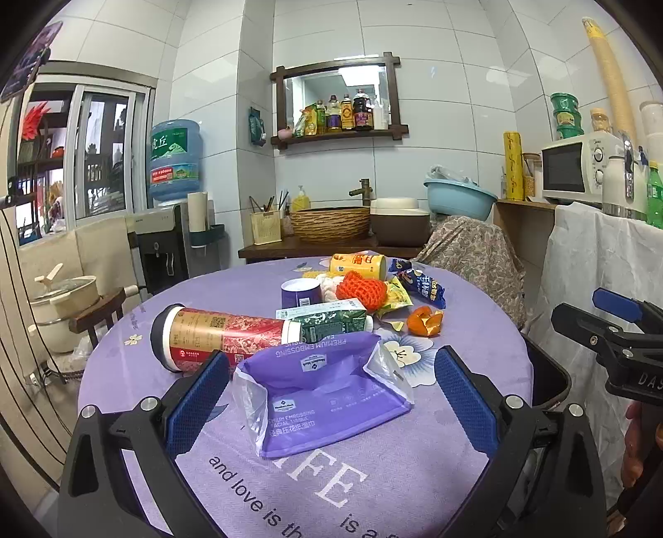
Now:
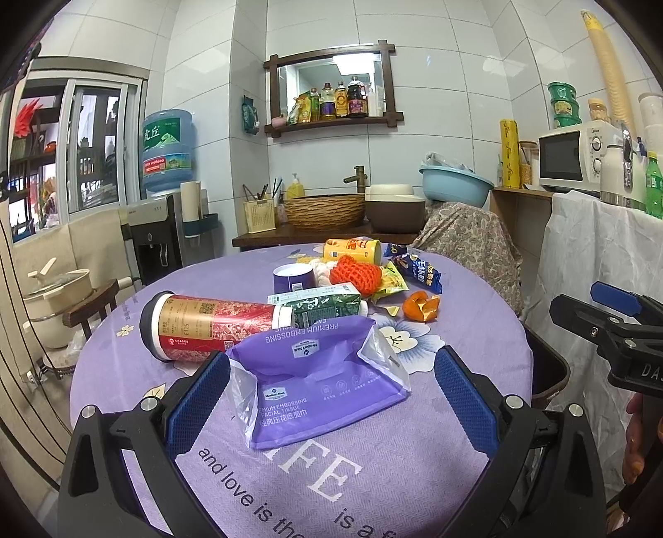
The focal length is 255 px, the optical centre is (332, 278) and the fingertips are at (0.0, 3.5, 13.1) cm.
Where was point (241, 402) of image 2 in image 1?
[252, 413]
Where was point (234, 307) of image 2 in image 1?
[244, 321]
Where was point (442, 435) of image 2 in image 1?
[444, 445]
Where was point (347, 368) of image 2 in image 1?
[354, 382]
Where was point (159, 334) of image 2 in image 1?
[170, 346]
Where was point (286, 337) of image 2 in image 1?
[295, 352]
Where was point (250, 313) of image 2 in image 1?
[260, 328]
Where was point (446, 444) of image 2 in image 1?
[448, 454]
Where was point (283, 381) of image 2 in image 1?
[292, 393]
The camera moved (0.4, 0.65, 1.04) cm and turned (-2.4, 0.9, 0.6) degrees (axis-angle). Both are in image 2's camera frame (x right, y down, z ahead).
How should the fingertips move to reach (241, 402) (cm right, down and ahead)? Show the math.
Match in image 1: (252, 413)
Lens distortion: large, but it mostly cancels out here
Without the rotation = (252, 413) rotated by (2.4, -0.9, -0.6) degrees = (251, 401)
Shift in x = 251 - 241 = 10 px
Pixels from centre = 251 - 332 = -81 px
Depth = (focal length * move right - pixels from centre * move ahead) / shift = (255 * 0.4 - (-81) * 1.04) / 10 = (102 - (-84.24)) / 10 = 186.24 / 10 = 18.6 cm
Right of the camera ~ -7.7 cm
Down from the camera ~ 10.5 cm
From the fingertips = (right, down, depth) - fingertips = (-7.7, 10.5, 18.6) - (0.0, 3.5, 13.1) = (-7.7, 7.0, 5.5) cm
Would the fingertips close on that exact spot? no
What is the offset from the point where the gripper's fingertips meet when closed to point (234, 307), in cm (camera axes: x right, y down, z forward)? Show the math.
Match in image 1: (244, 321)
Lens distortion: small
Without the rotation = (244, 321) rotated by (2.4, -0.9, -0.6) degrees = (240, 311)
Shift in x = 240 - 234 = 6 px, too small to triangulate
Depth ~ 26.1 cm
Right of the camera ~ -10.7 cm
Down from the camera ~ 3.2 cm
From the fingertips = (right, down, depth) - fingertips = (-10.7, 3.2, 26.1) - (0.0, 3.5, 13.1) = (-10.7, -0.3, 13.0) cm
Would the fingertips close on that exact spot? no
